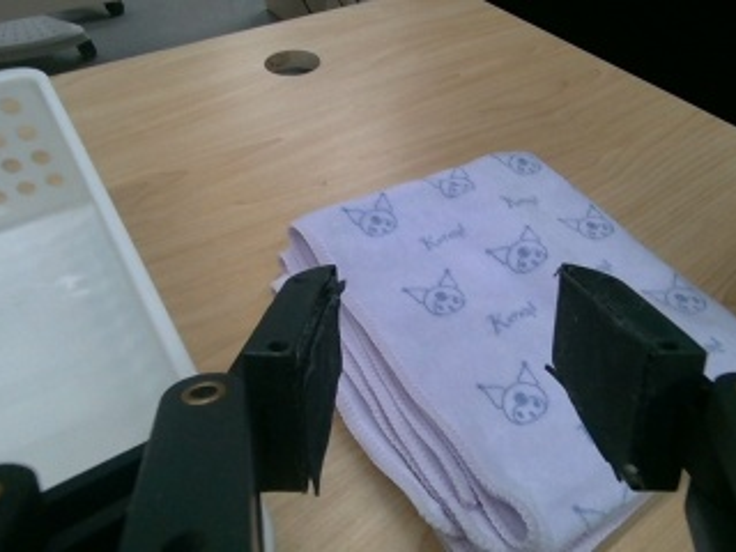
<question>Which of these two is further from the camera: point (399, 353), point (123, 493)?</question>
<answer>Point (399, 353)</answer>
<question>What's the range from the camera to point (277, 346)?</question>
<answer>Approx. 76 mm</answer>
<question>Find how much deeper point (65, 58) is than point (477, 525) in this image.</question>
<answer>Approx. 1464 mm</answer>
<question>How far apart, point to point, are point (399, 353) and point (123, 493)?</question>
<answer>Approx. 157 mm</answer>
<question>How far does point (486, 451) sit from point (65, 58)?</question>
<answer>Approx. 1922 mm</answer>
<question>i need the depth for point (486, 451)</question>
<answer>Approx. 189 mm</answer>
